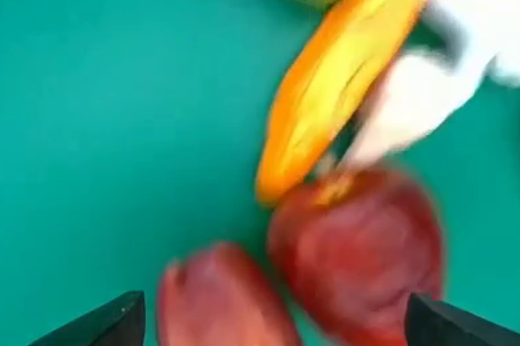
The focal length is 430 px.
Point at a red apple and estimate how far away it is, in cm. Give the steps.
Location: (356, 246)
Edge pixels: (299, 303), (436, 219)
Apparent size = √((436 - 299)² + (303 - 219)²) = 161 px
Physical size ≈ 8.0 cm
Depth = focal length · physical size / apparent size = 430 · 8.0 / 161 = 21.4 cm
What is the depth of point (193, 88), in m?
0.233
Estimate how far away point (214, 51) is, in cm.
23.1
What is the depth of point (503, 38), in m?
0.221
